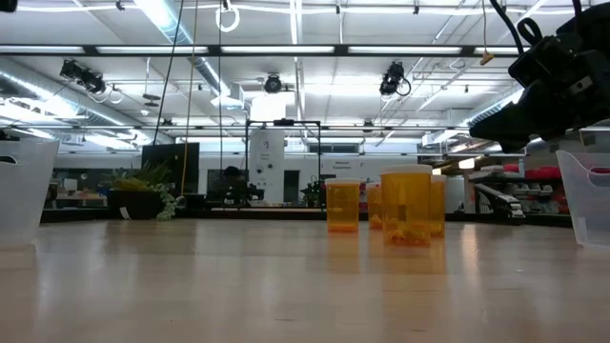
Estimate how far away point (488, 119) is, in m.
0.370
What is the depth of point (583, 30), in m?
0.376
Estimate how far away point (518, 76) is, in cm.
41.1
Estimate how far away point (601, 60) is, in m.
0.293
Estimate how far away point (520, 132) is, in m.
0.360
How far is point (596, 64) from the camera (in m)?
0.293
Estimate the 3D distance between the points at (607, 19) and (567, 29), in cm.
3.9
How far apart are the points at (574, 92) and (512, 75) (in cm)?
10.6
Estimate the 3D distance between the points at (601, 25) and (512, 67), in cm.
9.3
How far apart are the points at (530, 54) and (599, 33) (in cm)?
7.9
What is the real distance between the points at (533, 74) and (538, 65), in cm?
1.6
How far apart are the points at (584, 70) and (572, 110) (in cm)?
5.5
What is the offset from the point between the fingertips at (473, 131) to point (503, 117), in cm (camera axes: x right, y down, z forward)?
2.5, -1.3, -2.0
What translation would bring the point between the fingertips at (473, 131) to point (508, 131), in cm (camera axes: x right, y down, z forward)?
2.9, 0.4, -2.3
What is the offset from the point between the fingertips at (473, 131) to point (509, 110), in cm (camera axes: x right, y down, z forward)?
3.0, -2.0, -2.2
